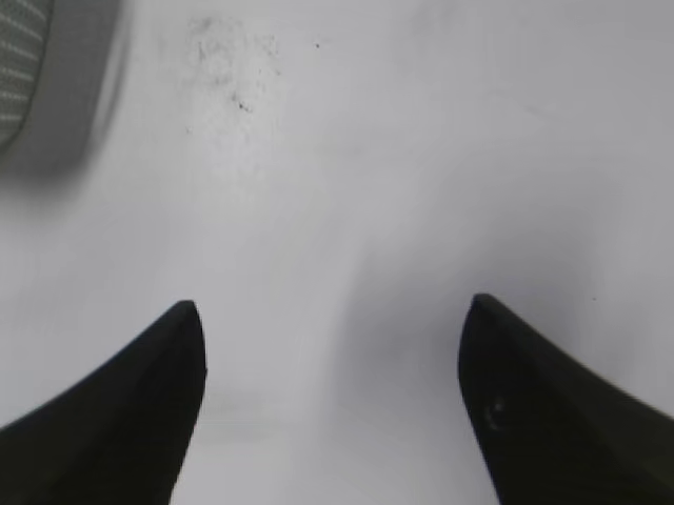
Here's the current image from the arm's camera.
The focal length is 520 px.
Query: Where does the basket at x=20, y=64 sit relative to the end effector, in its frame, along all three axes? Give it in inches.
Result: 5.4 inches to the left, 1.8 inches up, 5.8 inches forward
